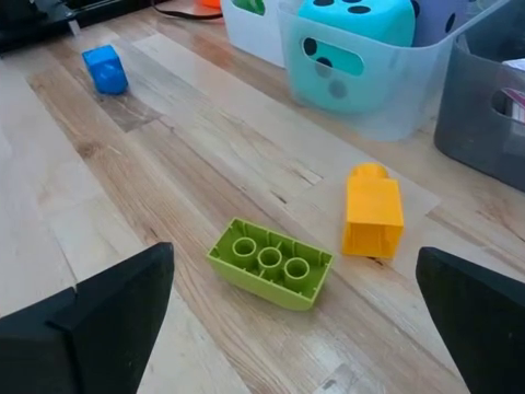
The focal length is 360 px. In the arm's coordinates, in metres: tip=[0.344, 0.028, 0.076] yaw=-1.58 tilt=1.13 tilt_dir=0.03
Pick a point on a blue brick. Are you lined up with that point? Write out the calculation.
Blue brick: pixel (104, 69)
Going straight down, the gripper lands at: (304, 368)
Offset right in the picture ≈ -0.177 m
Offset up in the picture ≈ 0.274 m
Picture right, in the arm's axes = (cos(yaw), sin(yaw)) = (cos(-1.58), sin(-1.58)) = (-0.009, -1.000)
Picture up, in the arm's axes = (-sin(yaw), cos(yaw)) = (1.000, -0.009)
Move = offset right · picture right + offset up · picture up = -0.177 · (-0.009, -1.000) + 0.274 · (1.000, -0.009) = (0.276, 0.175) m
Target = tip + move = (0.344, 0.028) + (0.276, 0.175) = (0.620, 0.203) m
Length of the move = √(0.276² + 0.175²) = 0.327 m
Lined up (within 0.02 m)? 0.327 ≥ 0.02, so no
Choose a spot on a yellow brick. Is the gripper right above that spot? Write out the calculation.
Yellow brick: pixel (371, 211)
Going straight down, the gripper lands at: (304, 368)
Offset right in the picture ≈ 0.043 m
Offset up in the picture ≈ 0.072 m
Picture right, in the arm's axes = (cos(yaw), sin(yaw)) = (cos(-1.58), sin(-1.58)) = (-0.009, -1.000)
Picture up, in the arm's axes = (-sin(yaw), cos(yaw)) = (1.000, -0.009)
Move = offset right · picture right + offset up · picture up = 0.043 · (-0.009, -1.000) + 0.072 · (1.000, -0.009) = (0.072, -0.044) m
Target = tip + move = (0.344, 0.028) + (0.072, -0.044) = (0.416, -0.016) m
Length of the move = √(0.072² + (-0.044)²) = 0.084 m
Lined up (within 0.02 m)? 0.084 ≥ 0.02, so no
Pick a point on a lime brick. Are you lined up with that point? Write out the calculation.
Lime brick: pixel (269, 263)
Going straight down, the gripper lands at: (304, 368)
Offset right in the picture ≈ -0.015 m
Offset up in the picture ≈ 0.051 m
Picture right, in the arm's axes = (cos(yaw), sin(yaw)) = (cos(-1.58), sin(-1.58)) = (-0.009, -1.000)
Picture up, in the arm's axes = (-sin(yaw), cos(yaw)) = (1.000, -0.009)
Move = offset right · picture right + offset up · picture up = -0.015 · (-0.009, -1.000) + 0.051 · (1.000, -0.009) = (0.051, 0.015) m
Target = tip + move = (0.344, 0.028) + (0.051, 0.015) = (0.395, 0.043) m
Length of the move = √(0.051² + 0.015²) = 0.053 m
Lined up (within 0.02 m)? 0.053 ≥ 0.02, so no
